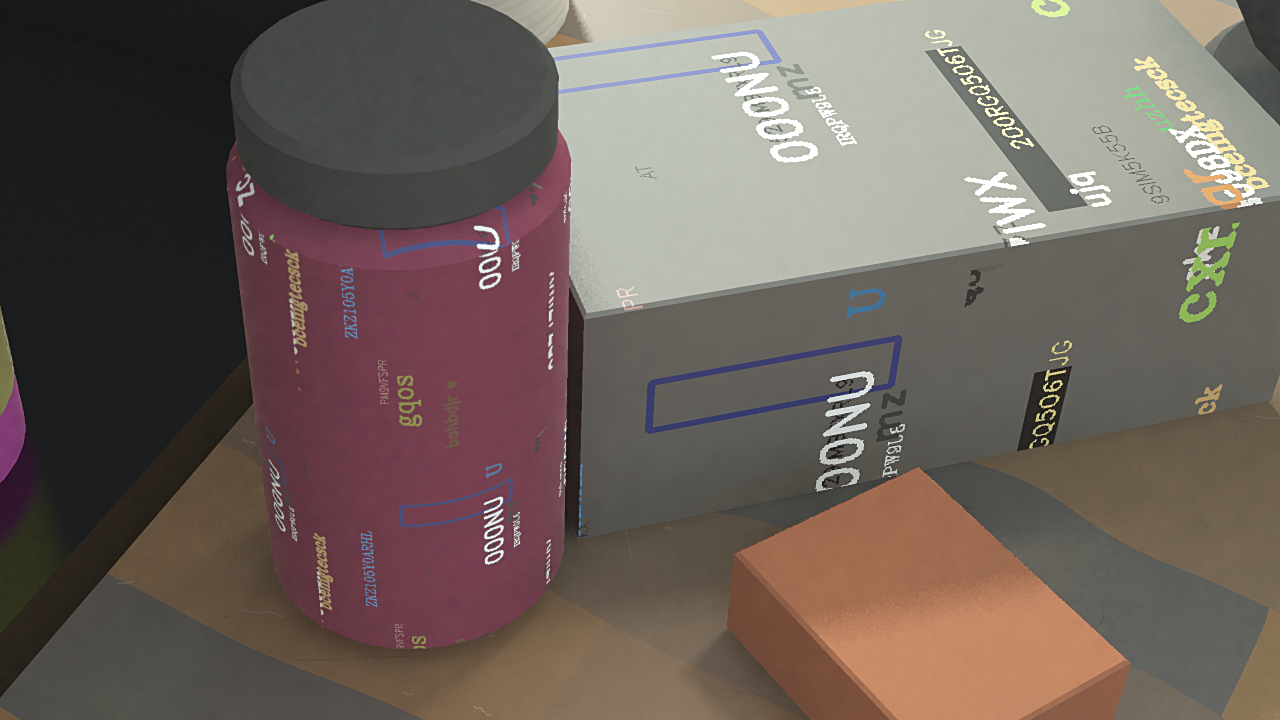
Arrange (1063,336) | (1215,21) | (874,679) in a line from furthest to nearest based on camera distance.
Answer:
(1215,21) → (1063,336) → (874,679)

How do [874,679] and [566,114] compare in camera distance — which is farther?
[566,114]

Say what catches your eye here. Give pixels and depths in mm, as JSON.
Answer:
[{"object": "jar", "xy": [405, 312], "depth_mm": 339}]

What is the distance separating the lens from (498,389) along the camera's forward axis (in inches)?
14.12

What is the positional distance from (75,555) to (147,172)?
5.15 inches

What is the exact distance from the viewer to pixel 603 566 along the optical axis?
0.423 metres

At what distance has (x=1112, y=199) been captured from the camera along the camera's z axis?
0.423m

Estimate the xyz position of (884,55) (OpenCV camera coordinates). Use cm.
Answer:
(5.7, -7.1, 46.3)

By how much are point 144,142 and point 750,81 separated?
0.163 m

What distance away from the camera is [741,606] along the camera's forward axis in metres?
0.401

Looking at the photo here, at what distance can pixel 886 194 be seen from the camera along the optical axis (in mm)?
421

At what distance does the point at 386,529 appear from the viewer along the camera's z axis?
37.3 cm

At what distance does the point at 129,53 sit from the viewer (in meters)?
0.538

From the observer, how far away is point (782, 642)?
39.1 cm

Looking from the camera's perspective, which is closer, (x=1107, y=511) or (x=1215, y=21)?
(x=1107, y=511)

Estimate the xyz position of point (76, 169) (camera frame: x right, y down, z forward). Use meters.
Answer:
(-0.142, -0.048, 0.499)

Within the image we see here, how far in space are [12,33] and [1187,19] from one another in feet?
1.132

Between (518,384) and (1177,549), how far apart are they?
16.1 cm
